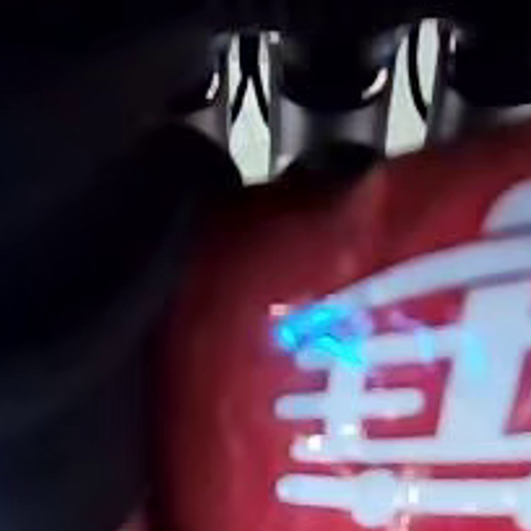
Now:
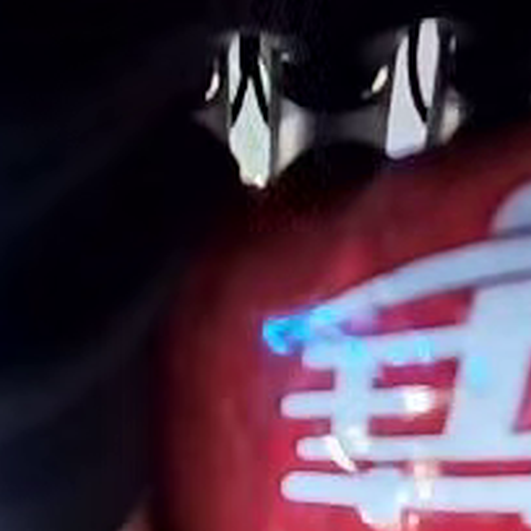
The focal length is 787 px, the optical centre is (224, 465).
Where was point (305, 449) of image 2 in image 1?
moved
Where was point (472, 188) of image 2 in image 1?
on the gripper
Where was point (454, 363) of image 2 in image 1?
moved
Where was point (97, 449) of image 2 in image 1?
on the gripper
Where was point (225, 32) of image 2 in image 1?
on the gripper
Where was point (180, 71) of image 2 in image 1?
on the gripper
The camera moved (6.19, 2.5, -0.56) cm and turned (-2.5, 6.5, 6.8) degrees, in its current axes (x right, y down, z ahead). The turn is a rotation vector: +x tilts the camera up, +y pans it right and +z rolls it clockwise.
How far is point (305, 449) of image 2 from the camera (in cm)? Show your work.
In image 1: it moved, so can't triangulate
Depth by eye ≈ 7.2 cm
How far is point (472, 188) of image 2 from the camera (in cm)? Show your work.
In image 1: it moves with the camera, so can't triangulate
Depth by eye ≈ 6.4 cm
